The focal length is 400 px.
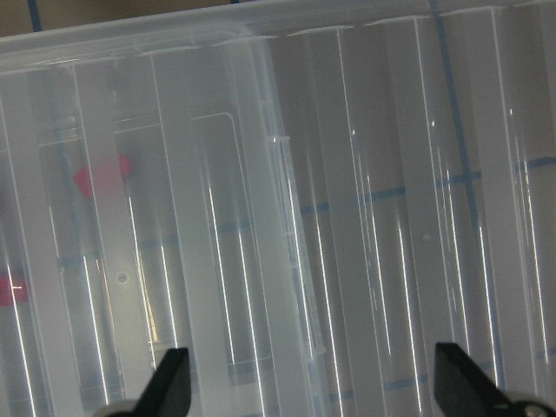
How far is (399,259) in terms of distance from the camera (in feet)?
1.658

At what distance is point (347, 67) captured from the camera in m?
0.494

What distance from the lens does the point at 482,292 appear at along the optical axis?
50.8 centimetres

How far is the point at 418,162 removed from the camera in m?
0.500

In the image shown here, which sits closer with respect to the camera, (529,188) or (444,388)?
(444,388)

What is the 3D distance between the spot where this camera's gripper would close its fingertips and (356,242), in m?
0.354

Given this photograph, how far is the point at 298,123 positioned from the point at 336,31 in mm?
121

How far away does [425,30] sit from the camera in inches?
19.40

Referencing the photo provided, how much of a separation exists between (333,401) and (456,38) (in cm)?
47.7

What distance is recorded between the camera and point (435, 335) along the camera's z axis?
0.510 m

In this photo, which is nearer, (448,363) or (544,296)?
(448,363)

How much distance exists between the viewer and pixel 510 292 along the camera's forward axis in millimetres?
508

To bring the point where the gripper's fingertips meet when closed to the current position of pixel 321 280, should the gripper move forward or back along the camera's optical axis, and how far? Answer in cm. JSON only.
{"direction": "forward", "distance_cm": 34.5}

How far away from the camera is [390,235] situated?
0.504 metres

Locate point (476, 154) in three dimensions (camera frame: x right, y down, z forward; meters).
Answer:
(0.244, -0.067, 0.500)

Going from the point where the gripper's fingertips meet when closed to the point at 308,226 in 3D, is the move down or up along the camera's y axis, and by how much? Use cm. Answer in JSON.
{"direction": "up", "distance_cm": 3.6}

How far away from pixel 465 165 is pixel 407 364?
0.854 ft

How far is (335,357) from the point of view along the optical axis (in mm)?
510

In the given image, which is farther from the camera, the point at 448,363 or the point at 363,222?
the point at 363,222

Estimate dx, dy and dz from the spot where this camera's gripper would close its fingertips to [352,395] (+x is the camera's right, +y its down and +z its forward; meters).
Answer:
(0.080, 0.180, 0.352)

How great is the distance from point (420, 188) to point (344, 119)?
12.8cm

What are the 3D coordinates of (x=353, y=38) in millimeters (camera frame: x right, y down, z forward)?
(89, -207, 492)

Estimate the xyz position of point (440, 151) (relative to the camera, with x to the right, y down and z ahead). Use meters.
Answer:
(0.198, -0.070, 0.500)

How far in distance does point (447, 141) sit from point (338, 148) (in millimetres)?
136

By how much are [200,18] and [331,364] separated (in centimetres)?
41.7
